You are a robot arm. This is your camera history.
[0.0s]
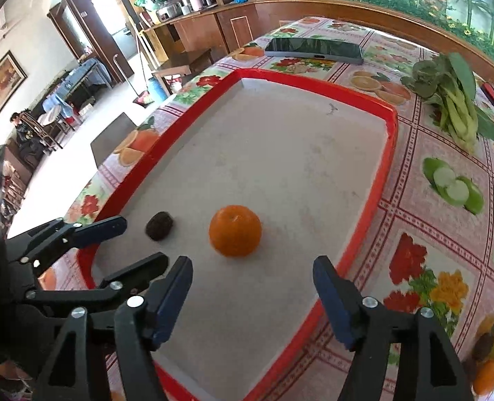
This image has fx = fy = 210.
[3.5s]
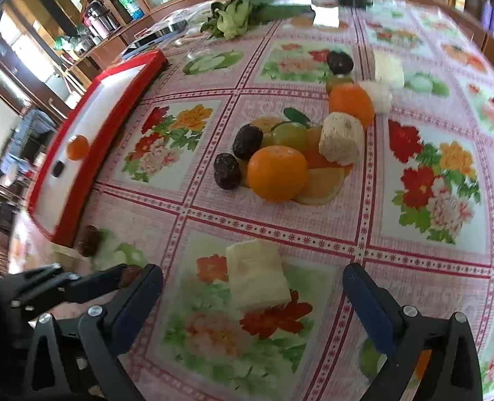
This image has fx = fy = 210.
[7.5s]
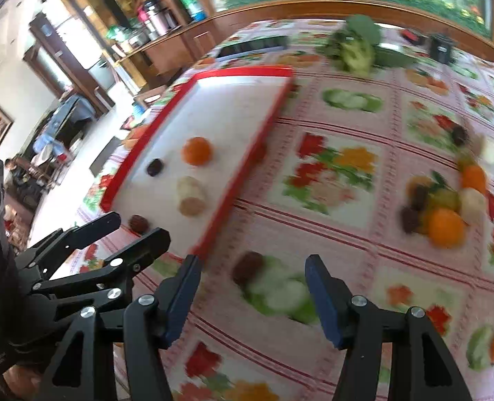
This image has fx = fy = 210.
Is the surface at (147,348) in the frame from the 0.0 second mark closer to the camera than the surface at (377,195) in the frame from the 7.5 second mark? Yes
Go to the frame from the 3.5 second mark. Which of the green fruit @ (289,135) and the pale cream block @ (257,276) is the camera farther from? The green fruit
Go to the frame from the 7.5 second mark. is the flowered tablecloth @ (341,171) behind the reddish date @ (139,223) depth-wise No
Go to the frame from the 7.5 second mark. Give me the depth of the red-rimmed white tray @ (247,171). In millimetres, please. 216 mm
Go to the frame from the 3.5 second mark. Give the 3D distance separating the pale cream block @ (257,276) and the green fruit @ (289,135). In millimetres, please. 89 mm
